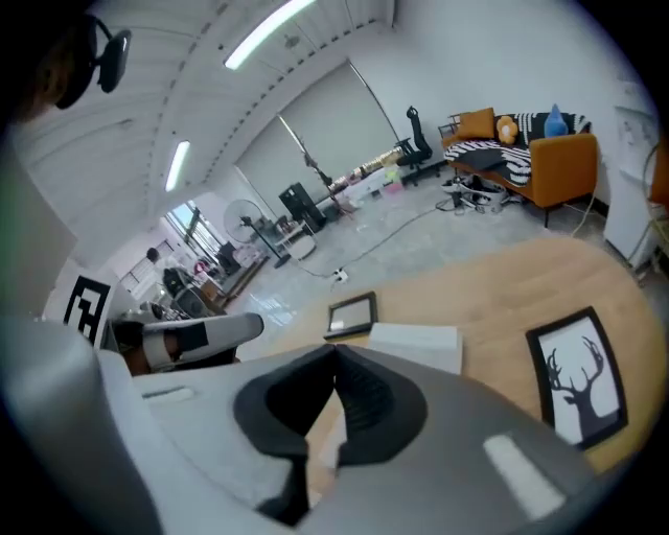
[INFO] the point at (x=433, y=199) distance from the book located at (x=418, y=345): 6.4 ft
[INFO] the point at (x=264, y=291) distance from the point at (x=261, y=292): 0.3 ft
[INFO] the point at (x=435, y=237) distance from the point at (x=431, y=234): 0.2 ft
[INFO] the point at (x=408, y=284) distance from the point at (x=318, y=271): 5.2 ft
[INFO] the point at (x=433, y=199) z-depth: 5.3 ft
